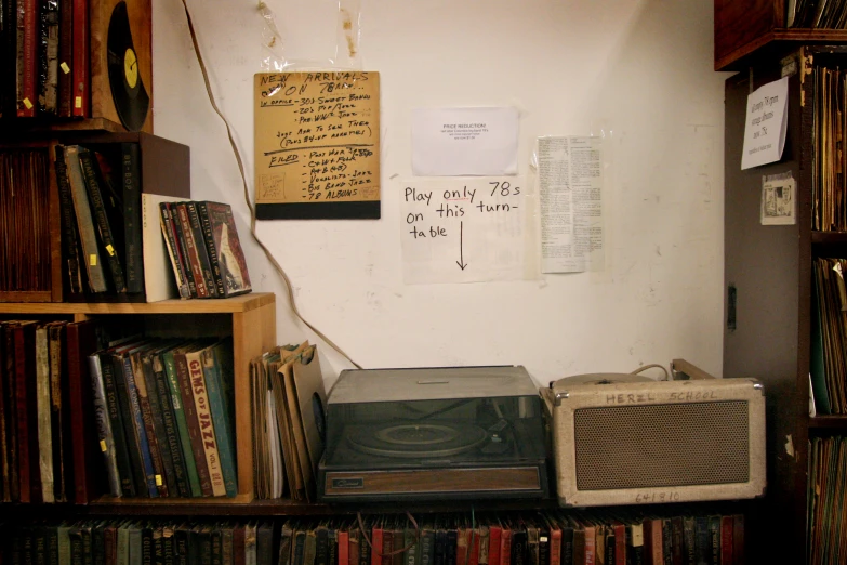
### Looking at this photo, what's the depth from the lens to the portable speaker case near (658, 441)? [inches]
53.1 in

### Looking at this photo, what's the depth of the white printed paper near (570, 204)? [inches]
63.7 in

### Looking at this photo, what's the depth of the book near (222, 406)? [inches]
54.7 in

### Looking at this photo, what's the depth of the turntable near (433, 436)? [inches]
54.4 in

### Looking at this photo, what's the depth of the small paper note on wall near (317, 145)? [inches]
63.1 in

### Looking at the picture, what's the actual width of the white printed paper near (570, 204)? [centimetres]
13.3 cm

